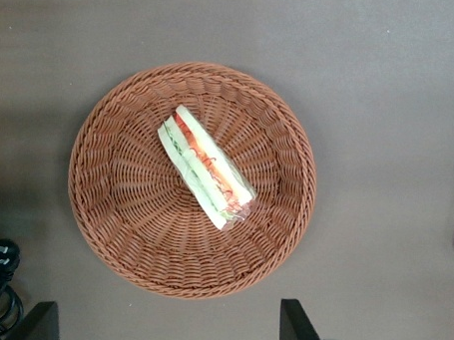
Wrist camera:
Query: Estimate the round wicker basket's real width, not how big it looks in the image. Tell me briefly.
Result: roughly 0.290 m
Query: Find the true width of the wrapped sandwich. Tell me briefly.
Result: The wrapped sandwich: about 0.052 m.
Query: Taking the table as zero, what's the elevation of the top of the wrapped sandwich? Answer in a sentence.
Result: Its top is 0.131 m up.
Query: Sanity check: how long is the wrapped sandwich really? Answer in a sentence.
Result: My estimate is 0.143 m.
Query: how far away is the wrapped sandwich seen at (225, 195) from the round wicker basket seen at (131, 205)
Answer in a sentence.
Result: My estimate is 0.168 m.
